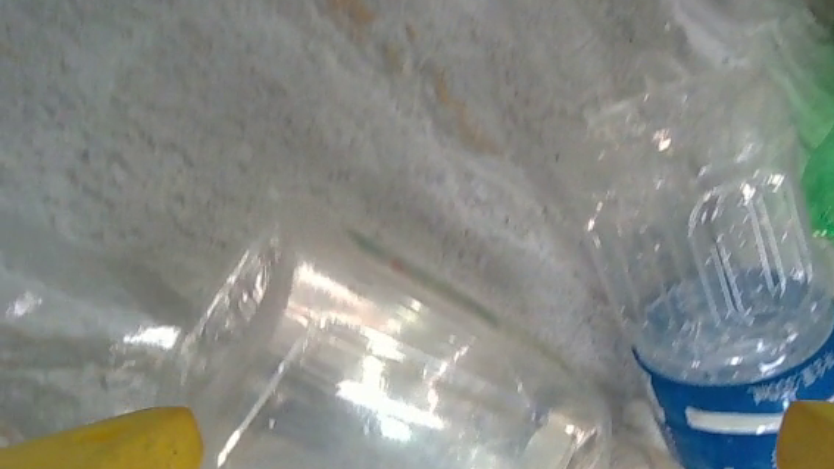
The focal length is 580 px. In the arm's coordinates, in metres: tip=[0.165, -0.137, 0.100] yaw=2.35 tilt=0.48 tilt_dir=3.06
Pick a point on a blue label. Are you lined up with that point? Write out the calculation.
Blue label: at (721, 428)
Spot straight below the gripper: (378, 300)
Gap right in the image: about 0.088 m
Gap up in the image: about -0.035 m
Image right, in the arm's axes = (cos(yaw), sin(yaw)) = (cos(2.35), sin(2.35)) = (-0.703, 0.711)
Image up, in the arm's axes = (-sin(yaw), cos(yaw)) = (-0.711, -0.703)
Move = gap right * image right + gap up * image up = 0.088 * (-0.703, 0.711) + (-0.035) * (-0.711, -0.703) = (-0.037, 0.087) m
Target = tip + move = (0.165, -0.137) + (-0.037, 0.087) = (0.128, -0.050) m
Length of the move = sqrt((-0.037)^2 + 0.087^2) = 0.095 m
Lined up (within 0.02 m)? 0.095 >= 0.02, so no
